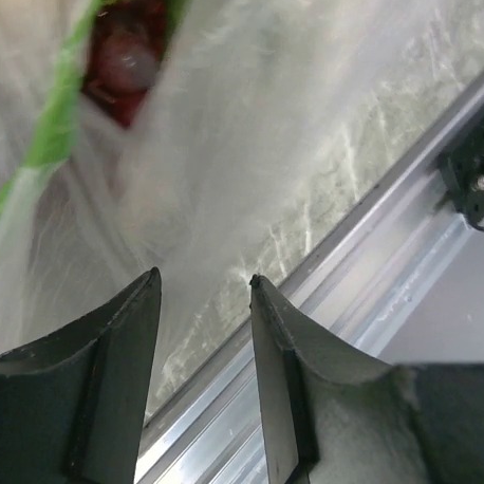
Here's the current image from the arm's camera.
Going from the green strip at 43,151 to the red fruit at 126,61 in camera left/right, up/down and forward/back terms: 3.2cm to the right, 4.3cm up and 1.3cm forward.
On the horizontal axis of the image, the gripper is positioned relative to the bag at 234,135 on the left.
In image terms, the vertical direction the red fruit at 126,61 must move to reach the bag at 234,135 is down.
